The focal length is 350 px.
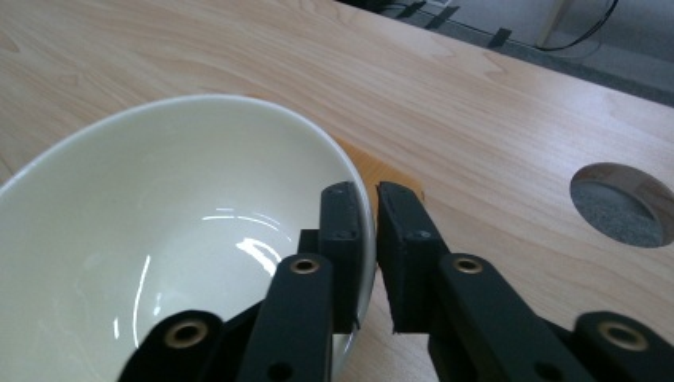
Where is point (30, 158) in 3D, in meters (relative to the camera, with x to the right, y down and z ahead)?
(-0.190, -0.020, 0.214)

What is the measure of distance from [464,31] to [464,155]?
54.27 inches

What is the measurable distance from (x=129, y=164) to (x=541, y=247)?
0.185 meters

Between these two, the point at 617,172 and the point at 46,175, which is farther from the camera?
the point at 617,172

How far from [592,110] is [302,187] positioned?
182 mm

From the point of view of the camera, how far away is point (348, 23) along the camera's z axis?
0.276 m

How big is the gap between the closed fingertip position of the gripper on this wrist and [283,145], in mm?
56

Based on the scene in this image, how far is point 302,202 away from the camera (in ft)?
0.527

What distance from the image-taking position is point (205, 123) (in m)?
0.148

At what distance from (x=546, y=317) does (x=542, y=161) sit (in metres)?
0.086

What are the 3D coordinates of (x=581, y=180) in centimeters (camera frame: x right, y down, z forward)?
(13.3, -0.5, 18.6)

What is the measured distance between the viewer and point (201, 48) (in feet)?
0.885

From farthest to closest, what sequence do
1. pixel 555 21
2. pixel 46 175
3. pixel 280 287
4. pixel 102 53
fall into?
pixel 555 21, pixel 102 53, pixel 46 175, pixel 280 287

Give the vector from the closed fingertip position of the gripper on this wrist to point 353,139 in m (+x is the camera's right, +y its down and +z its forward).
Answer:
(0.002, -0.037, 0.092)

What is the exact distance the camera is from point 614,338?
54mm

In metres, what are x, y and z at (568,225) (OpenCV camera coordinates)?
(0.112, 0.017, 0.165)

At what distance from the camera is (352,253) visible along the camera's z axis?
0.247 feet

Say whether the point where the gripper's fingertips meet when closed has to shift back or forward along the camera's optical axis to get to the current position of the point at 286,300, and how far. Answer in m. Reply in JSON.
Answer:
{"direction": "back", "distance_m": 0.053}

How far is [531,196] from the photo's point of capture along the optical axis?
175mm

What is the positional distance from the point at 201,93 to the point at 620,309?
0.259m

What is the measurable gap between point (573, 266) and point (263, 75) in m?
0.216

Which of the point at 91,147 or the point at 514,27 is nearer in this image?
the point at 91,147

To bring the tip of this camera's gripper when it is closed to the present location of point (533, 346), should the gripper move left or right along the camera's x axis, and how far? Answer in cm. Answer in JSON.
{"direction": "right", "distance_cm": 2.0}

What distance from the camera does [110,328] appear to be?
12.8cm

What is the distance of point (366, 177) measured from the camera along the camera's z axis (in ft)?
0.604

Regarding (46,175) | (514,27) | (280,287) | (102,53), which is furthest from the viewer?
(514,27)

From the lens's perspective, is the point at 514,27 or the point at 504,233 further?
the point at 514,27
